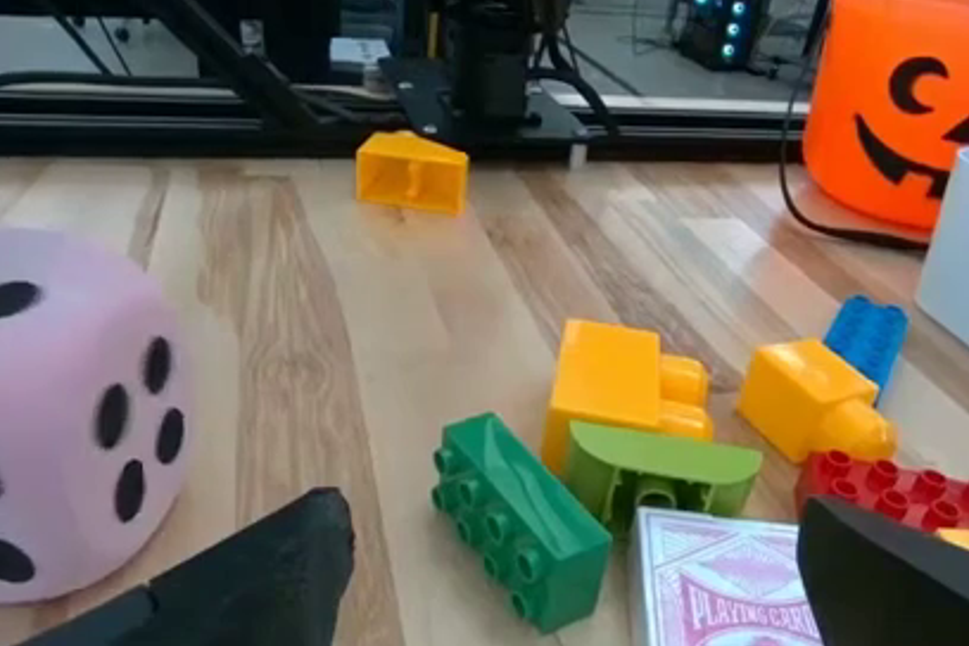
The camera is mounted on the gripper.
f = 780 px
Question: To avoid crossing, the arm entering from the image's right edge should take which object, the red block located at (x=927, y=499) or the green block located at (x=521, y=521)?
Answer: the red block

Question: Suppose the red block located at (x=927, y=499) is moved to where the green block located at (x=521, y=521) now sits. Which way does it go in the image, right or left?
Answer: left

